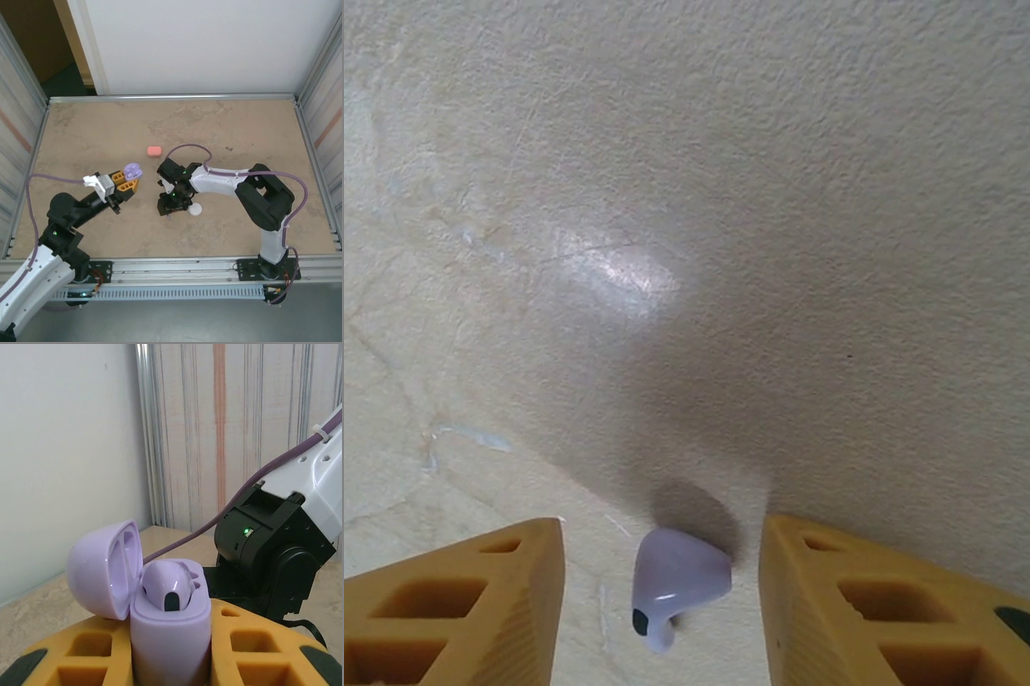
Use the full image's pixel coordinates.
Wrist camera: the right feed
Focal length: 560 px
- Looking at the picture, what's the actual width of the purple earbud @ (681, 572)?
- The purple earbud @ (681, 572): about 1.7 cm.
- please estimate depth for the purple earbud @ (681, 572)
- 8.7 cm.
